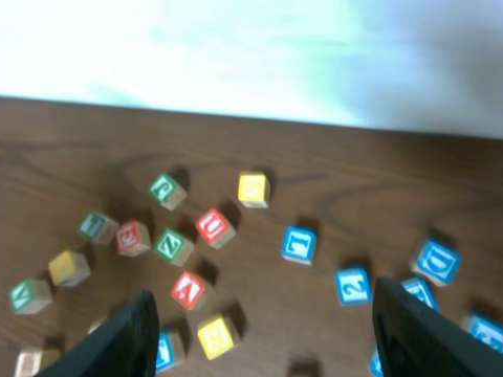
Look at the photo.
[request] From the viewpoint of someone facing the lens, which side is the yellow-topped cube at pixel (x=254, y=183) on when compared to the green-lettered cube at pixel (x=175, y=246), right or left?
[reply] left
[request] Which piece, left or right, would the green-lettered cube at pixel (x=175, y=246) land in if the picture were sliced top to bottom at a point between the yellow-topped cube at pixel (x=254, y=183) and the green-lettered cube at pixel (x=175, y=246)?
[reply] left
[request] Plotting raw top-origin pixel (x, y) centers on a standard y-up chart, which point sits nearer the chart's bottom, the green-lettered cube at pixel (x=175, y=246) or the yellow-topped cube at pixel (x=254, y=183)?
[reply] the yellow-topped cube
